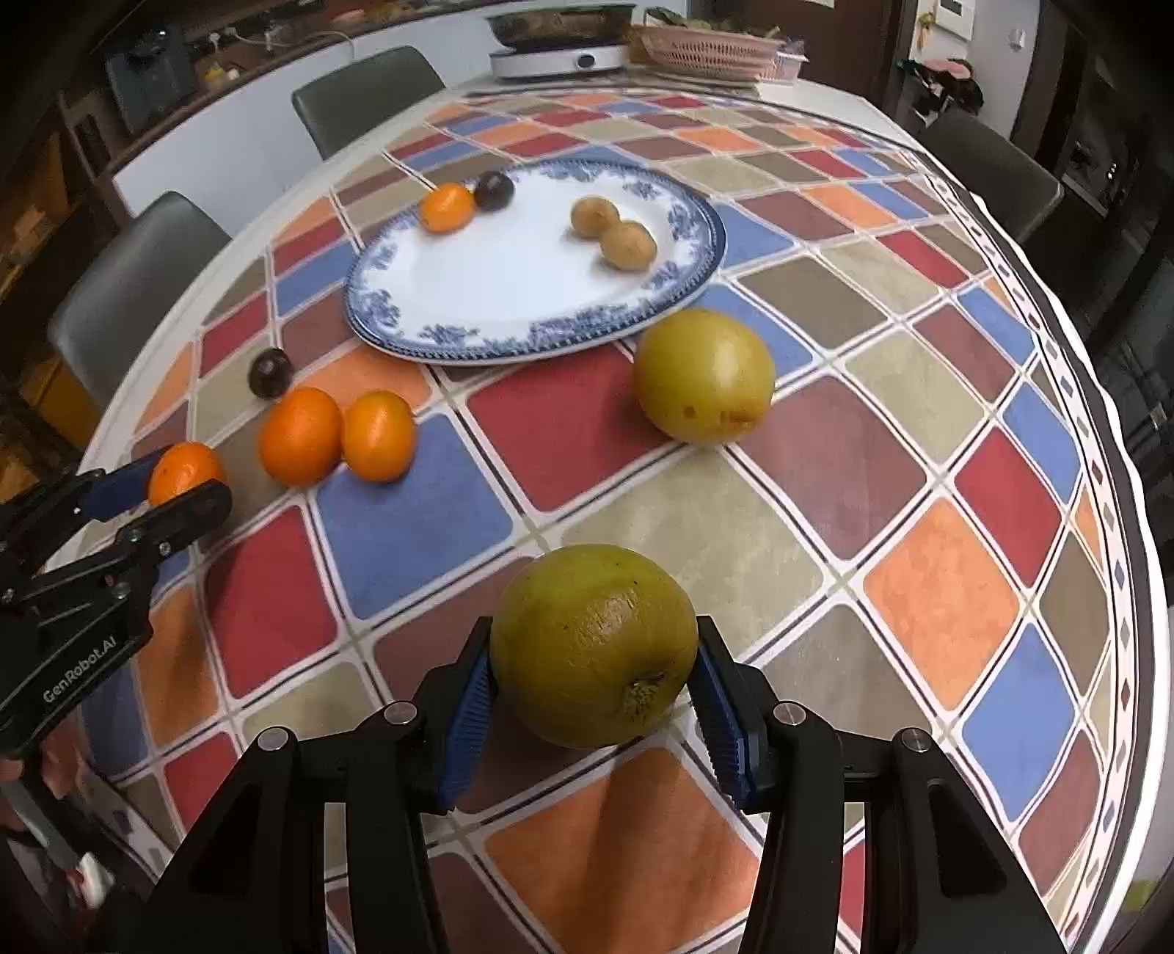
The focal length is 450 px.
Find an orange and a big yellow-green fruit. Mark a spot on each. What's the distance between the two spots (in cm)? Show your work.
Orange: at (299, 445), depth ~ 14.6 cm
Big yellow-green fruit: at (593, 637), depth ~ 9.0 cm
Gap in the image plane ~ 12.3 cm
Depth gap = 14.6 - 9.0 = 5.6 cm
Total distance = sqrt(gap in the image plane**2 + depth gap**2) = sqrt(12.3**2 + 5.6**2) = 13.5 cm
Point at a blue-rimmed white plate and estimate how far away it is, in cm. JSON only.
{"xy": [511, 286], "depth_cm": 20.9}
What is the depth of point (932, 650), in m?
0.12
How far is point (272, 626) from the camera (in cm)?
14.1
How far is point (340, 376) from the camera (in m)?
0.20
